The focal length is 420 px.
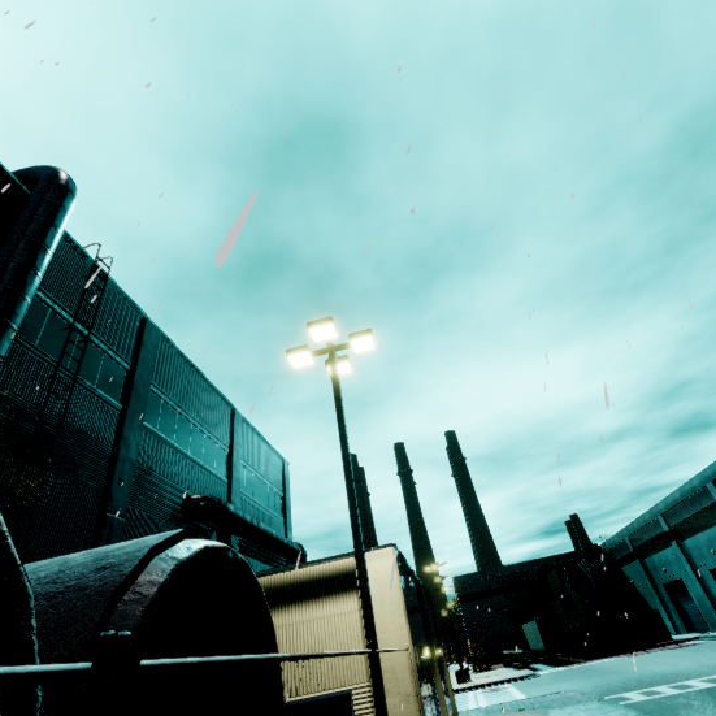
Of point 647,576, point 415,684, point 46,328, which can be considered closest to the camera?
point 415,684

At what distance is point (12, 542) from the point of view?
1.34 meters

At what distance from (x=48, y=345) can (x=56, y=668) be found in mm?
13514

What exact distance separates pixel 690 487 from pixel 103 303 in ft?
152

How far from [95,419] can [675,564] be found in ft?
178

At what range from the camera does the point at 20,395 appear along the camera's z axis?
1065cm

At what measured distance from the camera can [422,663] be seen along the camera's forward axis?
12.6m

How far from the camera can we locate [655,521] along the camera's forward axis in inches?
1756

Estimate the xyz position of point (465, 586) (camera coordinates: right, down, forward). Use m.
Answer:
(15.87, 33.47, 62.27)

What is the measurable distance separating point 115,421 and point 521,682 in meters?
36.8

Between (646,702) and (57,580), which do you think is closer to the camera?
(57,580)

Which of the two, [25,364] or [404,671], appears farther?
[25,364]

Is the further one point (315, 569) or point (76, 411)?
point (76, 411)

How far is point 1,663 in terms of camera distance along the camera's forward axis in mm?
1301

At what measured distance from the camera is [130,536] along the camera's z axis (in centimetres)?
1341

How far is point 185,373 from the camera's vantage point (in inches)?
750

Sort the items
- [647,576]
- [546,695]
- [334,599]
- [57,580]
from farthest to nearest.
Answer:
[647,576]
[546,695]
[334,599]
[57,580]

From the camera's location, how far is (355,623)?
9711 millimetres

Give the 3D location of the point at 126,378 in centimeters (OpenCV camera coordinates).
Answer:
(-820, 71, 1498)

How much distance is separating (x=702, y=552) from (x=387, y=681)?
43752 millimetres

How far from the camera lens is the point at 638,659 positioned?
32601 mm

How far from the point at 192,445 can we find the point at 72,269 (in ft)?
28.3

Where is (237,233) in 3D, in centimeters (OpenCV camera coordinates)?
(-29, -30, 98)
